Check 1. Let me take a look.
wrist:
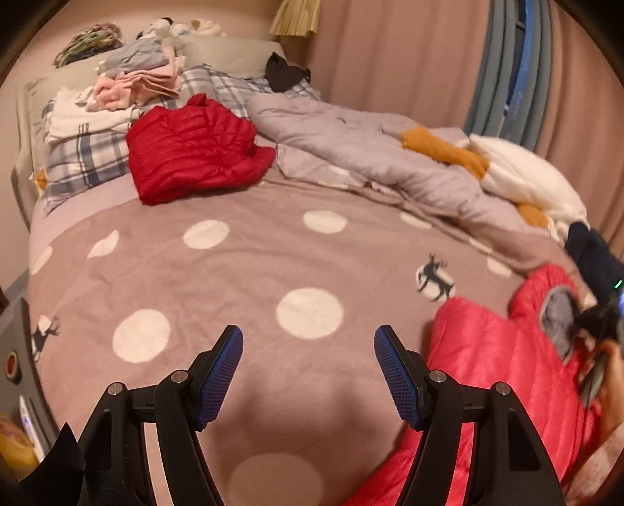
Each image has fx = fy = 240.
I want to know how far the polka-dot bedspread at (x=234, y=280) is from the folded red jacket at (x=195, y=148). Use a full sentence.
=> Measured point to point, the polka-dot bedspread at (x=234, y=280) and the folded red jacket at (x=195, y=148) are 30 cm apart.
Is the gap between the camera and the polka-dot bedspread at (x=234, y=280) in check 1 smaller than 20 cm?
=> Nope
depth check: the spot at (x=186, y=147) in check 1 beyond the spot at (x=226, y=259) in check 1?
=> Yep
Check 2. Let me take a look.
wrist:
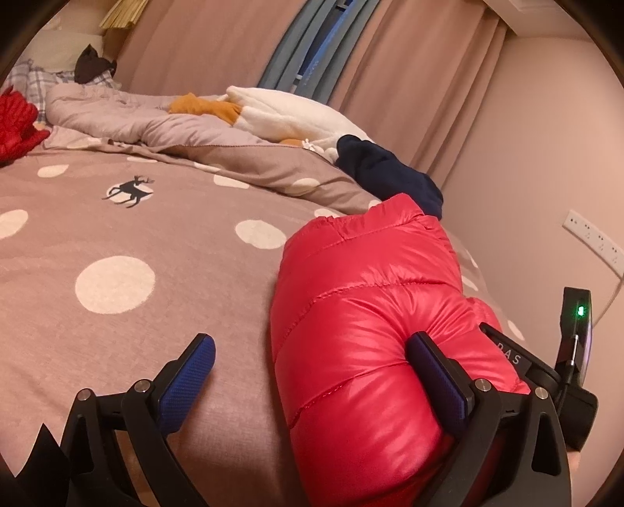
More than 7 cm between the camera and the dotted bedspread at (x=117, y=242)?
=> Yep
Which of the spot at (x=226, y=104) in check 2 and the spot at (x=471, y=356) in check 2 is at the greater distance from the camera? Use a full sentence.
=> Comparing the spot at (x=471, y=356) in check 2 and the spot at (x=226, y=104) in check 2, the more distant object is the spot at (x=226, y=104) in check 2.
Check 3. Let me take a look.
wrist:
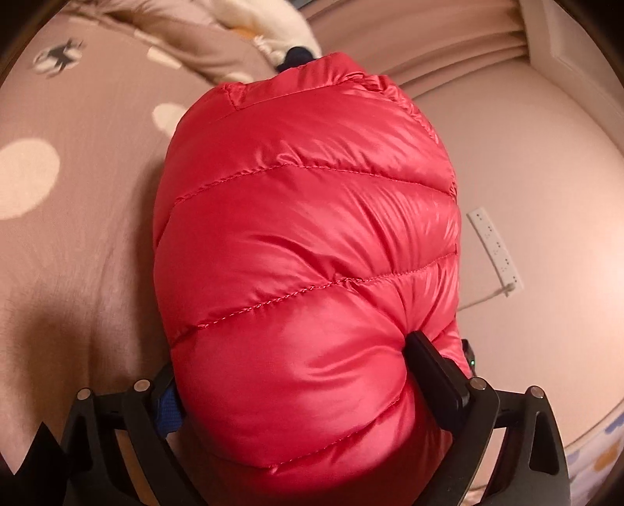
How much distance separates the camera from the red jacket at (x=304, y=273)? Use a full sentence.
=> Measured from the camera, the red jacket at (x=304, y=273) is 7 cm away.
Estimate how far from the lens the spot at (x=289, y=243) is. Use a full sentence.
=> The scene depth at the spot at (x=289, y=243) is 7 cm.
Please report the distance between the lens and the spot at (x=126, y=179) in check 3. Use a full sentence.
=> Along the camera's viewing axis, the spot at (x=126, y=179) in check 3 is 13 cm out.
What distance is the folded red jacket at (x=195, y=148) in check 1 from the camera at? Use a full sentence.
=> The depth of the folded red jacket at (x=195, y=148) in check 1 is 38 cm.
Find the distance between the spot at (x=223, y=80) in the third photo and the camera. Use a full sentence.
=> The depth of the spot at (x=223, y=80) in the third photo is 29 cm.
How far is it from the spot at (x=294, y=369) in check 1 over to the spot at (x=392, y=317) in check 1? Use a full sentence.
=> The distance of the spot at (x=294, y=369) in check 1 from the spot at (x=392, y=317) in check 1 is about 12 cm.
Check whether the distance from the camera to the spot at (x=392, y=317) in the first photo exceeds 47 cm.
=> Nope
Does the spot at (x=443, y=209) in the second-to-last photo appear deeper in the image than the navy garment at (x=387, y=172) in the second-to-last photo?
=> Yep
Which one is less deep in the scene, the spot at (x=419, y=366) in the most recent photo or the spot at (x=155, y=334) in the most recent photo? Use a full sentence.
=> Of the spot at (x=419, y=366) in the most recent photo and the spot at (x=155, y=334) in the most recent photo, nearest the camera position is the spot at (x=419, y=366) in the most recent photo.
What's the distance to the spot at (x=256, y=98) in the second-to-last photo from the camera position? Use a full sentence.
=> Relative to the camera, the spot at (x=256, y=98) in the second-to-last photo sits at a depth of 51 cm.
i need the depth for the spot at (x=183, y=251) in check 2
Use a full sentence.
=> The spot at (x=183, y=251) in check 2 sits 20 cm from the camera.
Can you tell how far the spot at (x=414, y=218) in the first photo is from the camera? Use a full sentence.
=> The distance between the camera and the spot at (x=414, y=218) in the first photo comes out to 42 cm.
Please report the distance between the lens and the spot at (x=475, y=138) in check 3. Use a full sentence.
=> Along the camera's viewing axis, the spot at (x=475, y=138) in check 3 is 89 cm out.
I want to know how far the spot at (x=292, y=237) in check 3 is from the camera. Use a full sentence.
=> From the lens, the spot at (x=292, y=237) in check 3 is about 7 cm away.
